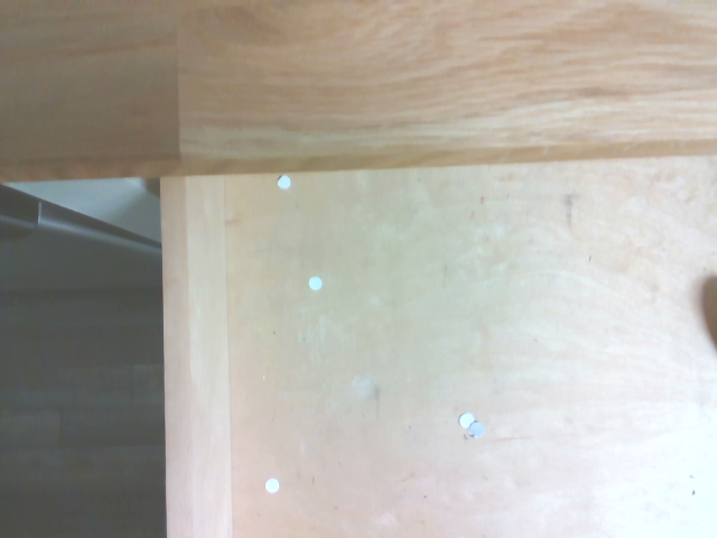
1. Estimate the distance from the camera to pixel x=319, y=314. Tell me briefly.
About 396 mm from the camera.
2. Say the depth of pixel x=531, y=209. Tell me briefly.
397 mm, roughly.
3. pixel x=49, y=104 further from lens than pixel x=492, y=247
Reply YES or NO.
NO.
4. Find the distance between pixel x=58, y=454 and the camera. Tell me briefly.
Roughly 1292 mm from the viewpoint.
